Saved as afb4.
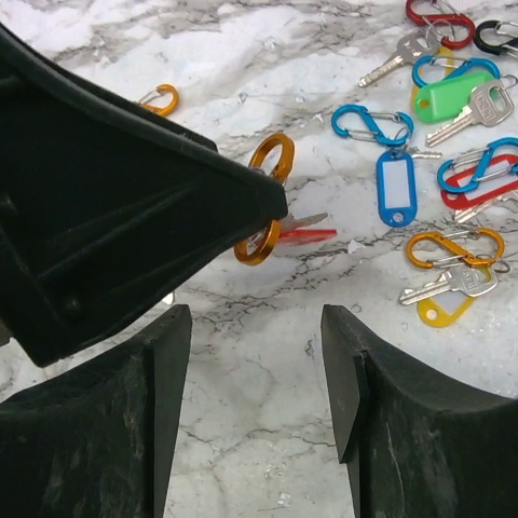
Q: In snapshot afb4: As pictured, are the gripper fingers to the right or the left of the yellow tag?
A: Left.
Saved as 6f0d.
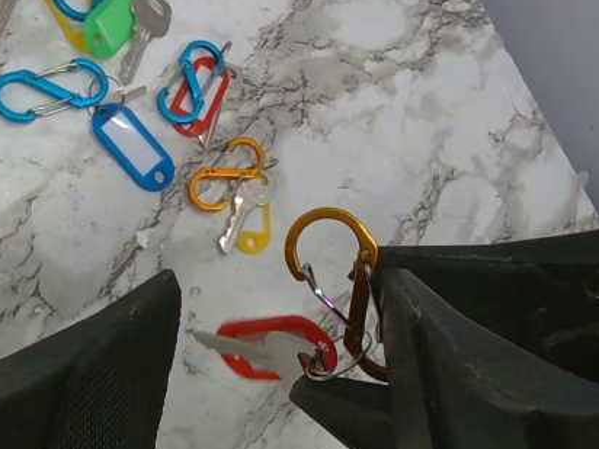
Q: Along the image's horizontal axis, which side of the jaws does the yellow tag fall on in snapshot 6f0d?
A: Left.
